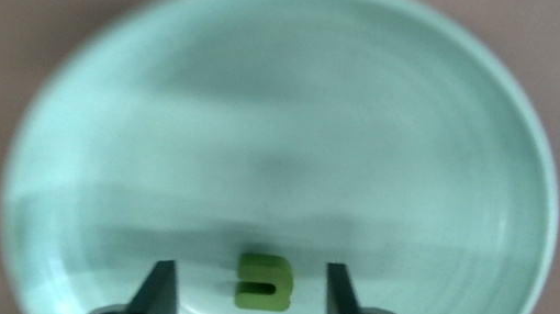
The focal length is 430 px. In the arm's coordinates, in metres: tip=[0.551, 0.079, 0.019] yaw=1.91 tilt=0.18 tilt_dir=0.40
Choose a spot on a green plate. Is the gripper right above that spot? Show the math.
Green plate: at (368, 118)
Spot straight below the gripper: (254, 264)
Offset right in the picture ≈ 0.044 m
Offset up in the picture ≈ 0.062 m
Picture right, in the arm's axes = (cos(yaw), sin(yaw)) = (cos(1.91), sin(1.91)) = (-0.333, 0.943)
Picture up, in the arm's axes = (-sin(yaw), cos(yaw)) = (-0.943, -0.333)
Move = offset right × picture right + offset up × picture up = 0.044 × (-0.333, 0.943) + 0.062 × (-0.943, -0.333) = (-0.073, 0.021) m
Target = tip + move = (0.551, 0.079) + (-0.073, 0.021) = (0.478, 0.100) m
Distance to move = √((-0.073)² + 0.021²) = 0.076 m
Lined up (within 0.02 m)? 0.076 ≥ 0.02, so no
